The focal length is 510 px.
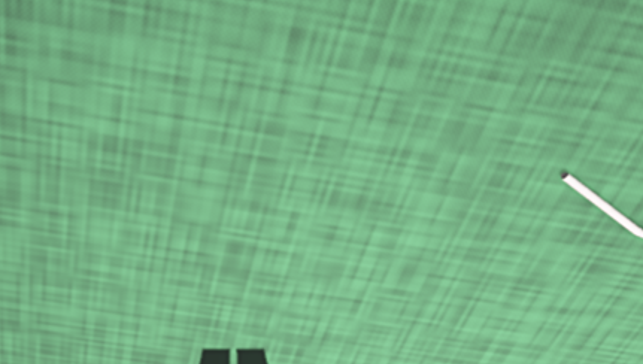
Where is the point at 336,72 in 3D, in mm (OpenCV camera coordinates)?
(5, -43, 201)

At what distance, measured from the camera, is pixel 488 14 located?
7.82 inches

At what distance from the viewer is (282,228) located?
23.9cm

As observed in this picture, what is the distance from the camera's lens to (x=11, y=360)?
0.262 metres

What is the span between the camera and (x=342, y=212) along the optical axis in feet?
0.784

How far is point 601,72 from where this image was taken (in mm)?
220

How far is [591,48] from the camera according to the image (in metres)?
0.213

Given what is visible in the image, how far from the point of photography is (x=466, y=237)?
257 millimetres

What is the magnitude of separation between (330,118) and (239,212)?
6.0 centimetres

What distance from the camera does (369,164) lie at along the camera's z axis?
22.7 cm

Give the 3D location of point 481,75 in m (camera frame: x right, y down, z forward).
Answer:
(0.060, -0.042, 0.212)

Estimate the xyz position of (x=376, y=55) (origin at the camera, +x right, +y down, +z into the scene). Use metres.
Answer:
(0.020, -0.049, 0.200)

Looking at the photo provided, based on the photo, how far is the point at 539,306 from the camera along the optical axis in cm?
28.9
